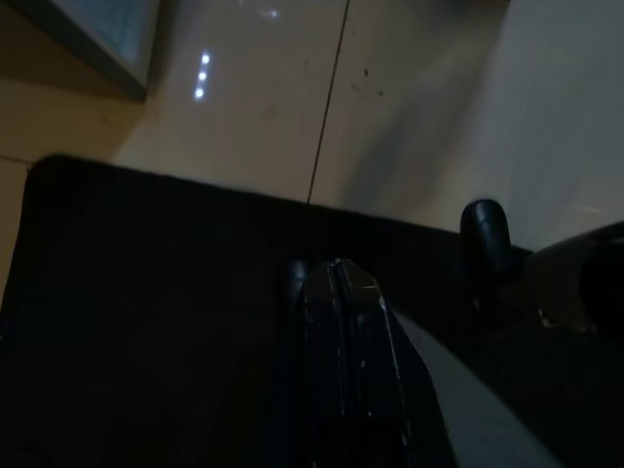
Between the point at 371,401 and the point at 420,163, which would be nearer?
the point at 371,401

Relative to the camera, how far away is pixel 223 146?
67.2 cm

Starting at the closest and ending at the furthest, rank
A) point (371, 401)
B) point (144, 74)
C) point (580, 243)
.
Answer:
point (371, 401), point (580, 243), point (144, 74)

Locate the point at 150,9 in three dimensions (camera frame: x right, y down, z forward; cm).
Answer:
(-22.3, -31.1, 60.8)

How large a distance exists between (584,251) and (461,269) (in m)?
0.307

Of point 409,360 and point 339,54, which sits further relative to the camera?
point 339,54

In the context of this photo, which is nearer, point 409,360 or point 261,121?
point 409,360

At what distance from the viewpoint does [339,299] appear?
8.7 cm

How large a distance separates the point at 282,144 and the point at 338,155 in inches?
3.43

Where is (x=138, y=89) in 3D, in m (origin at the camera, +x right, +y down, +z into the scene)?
(-0.245, -0.203, 0.625)

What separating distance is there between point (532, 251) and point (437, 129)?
24.5 centimetres

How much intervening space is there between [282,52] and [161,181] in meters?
0.265

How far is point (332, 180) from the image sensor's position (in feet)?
2.249

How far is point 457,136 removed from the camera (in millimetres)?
695

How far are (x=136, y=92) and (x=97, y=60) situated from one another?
0.119m

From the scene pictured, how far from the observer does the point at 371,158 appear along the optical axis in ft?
2.256

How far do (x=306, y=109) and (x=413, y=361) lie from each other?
0.638 meters

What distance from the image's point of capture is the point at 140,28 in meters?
0.594

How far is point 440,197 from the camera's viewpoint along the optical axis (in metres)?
0.700

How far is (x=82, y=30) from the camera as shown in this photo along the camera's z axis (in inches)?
17.62

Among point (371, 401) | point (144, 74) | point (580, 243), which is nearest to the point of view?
point (371, 401)

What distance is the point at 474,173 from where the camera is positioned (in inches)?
27.63

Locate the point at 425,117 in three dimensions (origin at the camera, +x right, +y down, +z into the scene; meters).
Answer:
(0.175, -0.179, 0.689)
